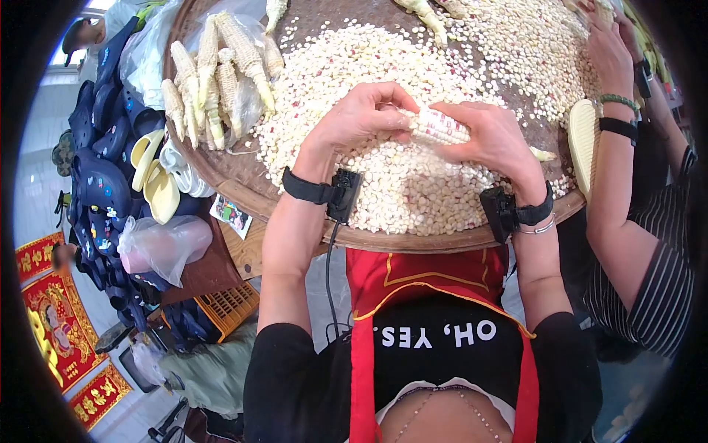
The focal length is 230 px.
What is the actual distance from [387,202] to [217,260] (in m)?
0.436

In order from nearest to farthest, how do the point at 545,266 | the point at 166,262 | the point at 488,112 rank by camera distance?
the point at 488,112, the point at 545,266, the point at 166,262

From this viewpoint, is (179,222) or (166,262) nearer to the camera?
(166,262)

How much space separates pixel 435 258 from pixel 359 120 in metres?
0.289

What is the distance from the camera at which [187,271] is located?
20.09 inches

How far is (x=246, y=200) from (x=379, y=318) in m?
0.269

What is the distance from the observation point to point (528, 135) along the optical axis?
0.258 meters

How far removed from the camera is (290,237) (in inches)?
10.58

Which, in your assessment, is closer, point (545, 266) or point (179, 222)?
point (545, 266)

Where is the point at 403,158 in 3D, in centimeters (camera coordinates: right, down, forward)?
(6.0, -8.0, 29.7)

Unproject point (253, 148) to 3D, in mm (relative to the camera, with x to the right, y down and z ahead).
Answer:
(-195, -128, 371)

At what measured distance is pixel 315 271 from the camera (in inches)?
44.62

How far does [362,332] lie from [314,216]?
0.487 feet

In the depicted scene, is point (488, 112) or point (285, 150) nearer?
point (488, 112)

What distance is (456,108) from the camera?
0.216 m

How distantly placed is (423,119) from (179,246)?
1.527 ft

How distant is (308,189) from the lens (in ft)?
0.832

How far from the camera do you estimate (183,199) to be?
1.365 ft

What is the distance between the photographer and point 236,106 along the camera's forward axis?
0.999ft

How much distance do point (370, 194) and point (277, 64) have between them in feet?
0.955

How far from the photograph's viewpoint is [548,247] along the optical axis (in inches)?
8.45

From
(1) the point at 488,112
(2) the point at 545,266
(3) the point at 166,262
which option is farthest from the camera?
(3) the point at 166,262

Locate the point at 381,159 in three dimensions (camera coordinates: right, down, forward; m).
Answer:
(0.030, -0.081, 0.304)
